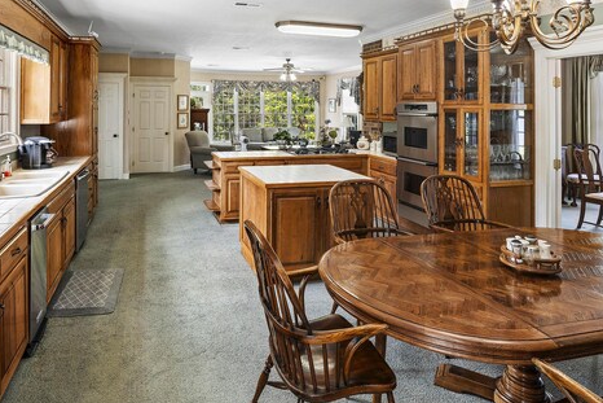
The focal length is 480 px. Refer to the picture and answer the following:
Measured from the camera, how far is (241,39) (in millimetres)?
7727

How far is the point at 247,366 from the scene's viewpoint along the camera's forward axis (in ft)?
8.63

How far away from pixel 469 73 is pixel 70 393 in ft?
13.0

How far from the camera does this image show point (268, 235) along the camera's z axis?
378 cm

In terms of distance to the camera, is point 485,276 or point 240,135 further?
point 240,135

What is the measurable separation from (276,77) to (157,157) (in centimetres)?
424

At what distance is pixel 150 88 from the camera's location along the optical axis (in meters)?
10.3

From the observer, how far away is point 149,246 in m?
4.97

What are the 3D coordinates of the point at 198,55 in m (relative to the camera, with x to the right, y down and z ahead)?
(-2.14, -3.05, 9.89)

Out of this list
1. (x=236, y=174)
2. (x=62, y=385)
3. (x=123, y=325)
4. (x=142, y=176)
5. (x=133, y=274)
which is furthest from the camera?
(x=142, y=176)

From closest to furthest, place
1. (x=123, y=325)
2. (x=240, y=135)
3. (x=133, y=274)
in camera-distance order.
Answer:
(x=123, y=325), (x=133, y=274), (x=240, y=135)

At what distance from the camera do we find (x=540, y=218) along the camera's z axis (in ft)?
14.4

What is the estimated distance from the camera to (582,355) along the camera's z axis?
4.50ft

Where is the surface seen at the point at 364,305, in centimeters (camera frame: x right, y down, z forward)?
(21, 34, 159)

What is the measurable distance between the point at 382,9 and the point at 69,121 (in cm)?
407

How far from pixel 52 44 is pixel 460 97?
4252 mm

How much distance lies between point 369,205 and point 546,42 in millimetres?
1334

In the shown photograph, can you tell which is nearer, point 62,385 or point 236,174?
point 62,385

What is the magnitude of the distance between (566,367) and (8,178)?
166 inches

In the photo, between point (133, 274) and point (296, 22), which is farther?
point (296, 22)

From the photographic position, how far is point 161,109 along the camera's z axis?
10.4m

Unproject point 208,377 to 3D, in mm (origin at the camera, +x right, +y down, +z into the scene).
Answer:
(-470, 894, 2519)

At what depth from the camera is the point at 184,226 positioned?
19.3 feet
